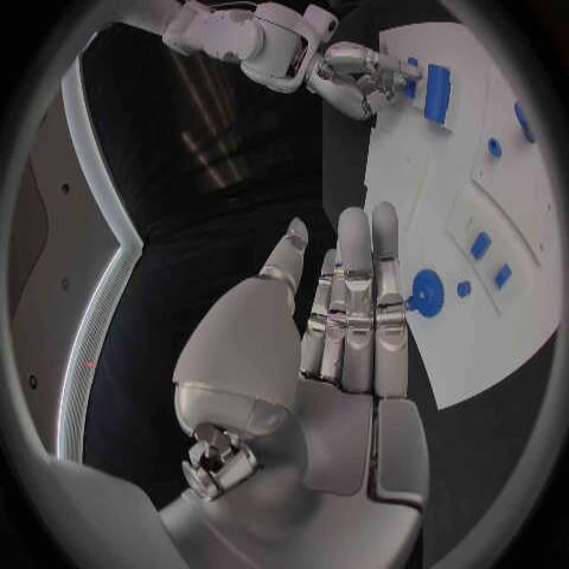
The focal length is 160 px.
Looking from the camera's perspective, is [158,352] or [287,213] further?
[287,213]

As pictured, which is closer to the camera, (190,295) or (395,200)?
(395,200)

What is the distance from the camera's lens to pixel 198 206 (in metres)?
1.258

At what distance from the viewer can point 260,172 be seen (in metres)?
1.098

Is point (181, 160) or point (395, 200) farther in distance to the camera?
point (181, 160)

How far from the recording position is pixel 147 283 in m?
1.114

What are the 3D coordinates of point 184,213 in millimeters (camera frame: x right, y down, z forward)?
(-967, -546, 1281)

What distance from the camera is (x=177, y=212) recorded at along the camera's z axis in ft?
4.131

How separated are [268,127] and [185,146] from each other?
60.8 centimetres

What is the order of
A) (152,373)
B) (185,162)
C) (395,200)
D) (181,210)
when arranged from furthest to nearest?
(181,210) → (185,162) → (152,373) → (395,200)

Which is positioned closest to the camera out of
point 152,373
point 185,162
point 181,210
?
point 152,373

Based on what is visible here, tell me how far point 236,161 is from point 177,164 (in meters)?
0.484

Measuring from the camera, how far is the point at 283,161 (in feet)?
3.416

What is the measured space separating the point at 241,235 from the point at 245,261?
23.4 cm

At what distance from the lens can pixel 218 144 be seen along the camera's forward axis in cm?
89.3

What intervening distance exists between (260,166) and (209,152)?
15.26 inches

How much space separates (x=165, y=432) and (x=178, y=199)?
140.2 cm

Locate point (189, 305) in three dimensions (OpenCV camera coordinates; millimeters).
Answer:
(-625, 95, 916)

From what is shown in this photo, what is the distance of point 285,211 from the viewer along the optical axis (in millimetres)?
1188

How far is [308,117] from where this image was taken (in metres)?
0.714

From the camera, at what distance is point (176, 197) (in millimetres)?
1147

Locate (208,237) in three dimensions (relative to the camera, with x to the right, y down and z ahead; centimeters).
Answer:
(-65.4, -32.3, 121.8)

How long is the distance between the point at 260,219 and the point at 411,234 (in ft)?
3.653
